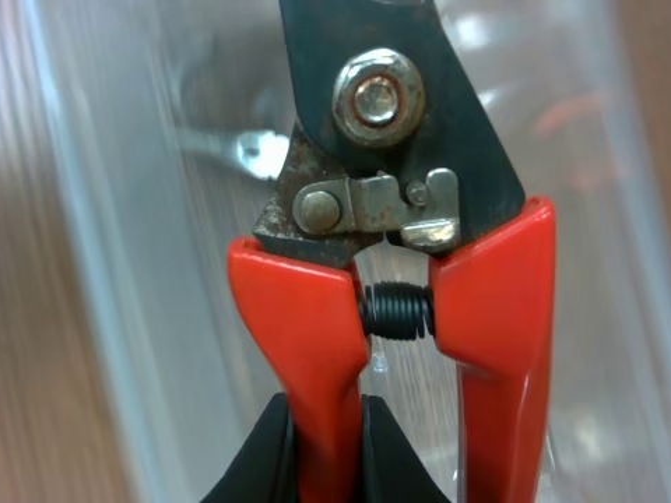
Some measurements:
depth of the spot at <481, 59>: 26cm
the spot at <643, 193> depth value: 27cm
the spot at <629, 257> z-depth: 26cm
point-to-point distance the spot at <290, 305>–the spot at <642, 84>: 29cm
